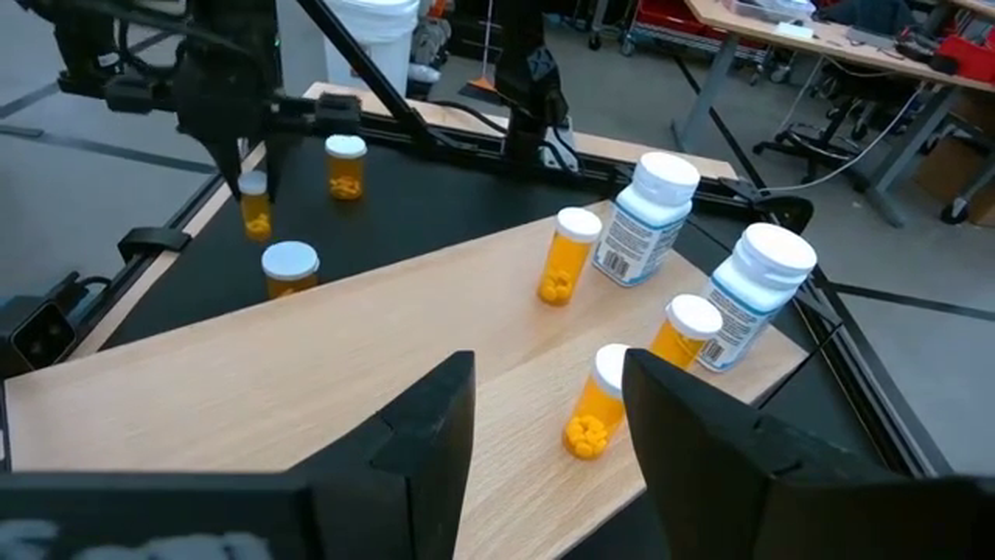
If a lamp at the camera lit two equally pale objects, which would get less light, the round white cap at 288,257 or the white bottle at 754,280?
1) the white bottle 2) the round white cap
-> 2
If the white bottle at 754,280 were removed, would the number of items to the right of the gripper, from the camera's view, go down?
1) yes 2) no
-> 1
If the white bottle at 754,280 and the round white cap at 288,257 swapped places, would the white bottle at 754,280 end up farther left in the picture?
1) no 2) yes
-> 2
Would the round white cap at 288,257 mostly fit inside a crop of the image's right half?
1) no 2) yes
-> 1
